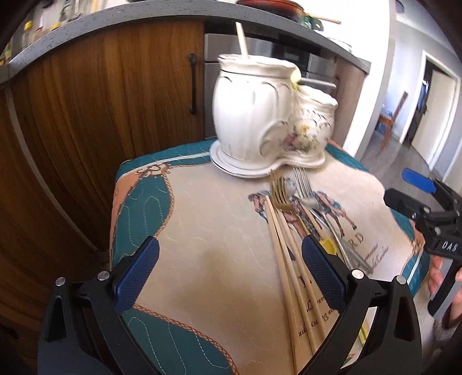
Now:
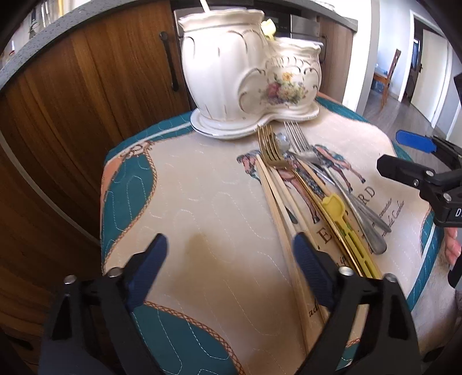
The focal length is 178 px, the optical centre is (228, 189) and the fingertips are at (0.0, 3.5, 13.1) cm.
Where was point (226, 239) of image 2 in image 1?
[235, 268]
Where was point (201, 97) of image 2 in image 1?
[227, 137]
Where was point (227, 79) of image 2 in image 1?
[255, 127]
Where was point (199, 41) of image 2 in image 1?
[236, 85]
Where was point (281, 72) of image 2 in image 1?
[300, 124]
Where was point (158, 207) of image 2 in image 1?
[174, 231]
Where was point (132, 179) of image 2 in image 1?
[149, 199]
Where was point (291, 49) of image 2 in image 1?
[312, 104]
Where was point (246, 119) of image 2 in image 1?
[262, 162]
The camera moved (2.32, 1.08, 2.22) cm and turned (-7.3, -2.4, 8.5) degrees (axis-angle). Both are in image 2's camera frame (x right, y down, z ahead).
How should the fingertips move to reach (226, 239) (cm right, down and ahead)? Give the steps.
Same point in image 1: (235, 268)
Lens distortion: small
Without the rotation = (235, 268) rotated by (7.3, 2.4, -8.5) degrees = (251, 240)
Parallax in x = 251 − 226 = 25 px
Pixels from centre = 251 − 228 = 23 px
Depth = (focal length × move right − pixels from centre × move ahead) / parallax = (178 × 2.32 − 23 × 2.22) / 25 = (412.96 − 51.06) / 25 = 361.9 / 25 = 14.5 cm
Right of the camera = (x − centre x) × depth / focal length = (226 − 228) × 14.5 / 178 = -0.2 cm
Down from the camera = (y − centre y) × depth / focal length = (239 − 189) × 14.5 / 178 = 4.1 cm
From the fingertips = (right, down, depth) − fingertips = (-0.2, 4.1, 14.5) − (0.0, 3.5, 13.1) = (-0.2, 0.6, 1.4) cm
Between the fingers? maybe
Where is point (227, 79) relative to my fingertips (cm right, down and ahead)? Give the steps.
Same point in image 1: (255, 127)
Lens distortion: large, but it has little effect on this depth
Without the rotation = (255, 127) rotated by (7.3, 2.4, -8.5) degrees = (253, 96)
Parallax in x = 253 − 227 = 26 px
Pixels from centre = 253 − 228 = 25 px
Depth = (focal length × move right − pixels from centre × move ahead) / parallax = (178 × 2.32 − 25 × 2.22) / 26 = (412.96 − 55.5) / 26 = 357.46 / 26 = 13.7 cm
Right of the camera ≈ -0.1 cm
Down from the camera ≈ -9.8 cm
From the fingertips = (right, down, depth) − fingertips = (-0.1, -9.8, 13.7) − (0.0, 3.5, 13.1) = (-0.1, -13.3, 0.6) cm
Between the fingers? no
